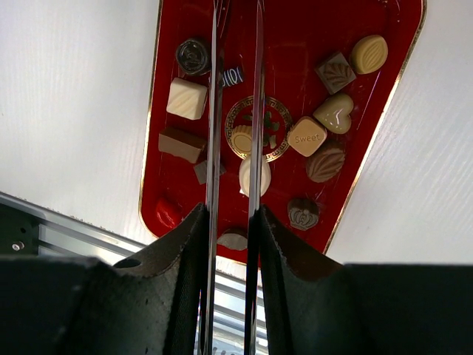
Quick check: width of the tan square chocolate @ <307, 134>?
A. 5.2 cm
B. 2.5 cm
B.
Could you tell me how far apart the tan square chocolate @ <307, 134> and the shiny red tray @ <306, 31> really are?
A. 7.2 cm
B. 1.6 cm
C. 3.4 cm
A.
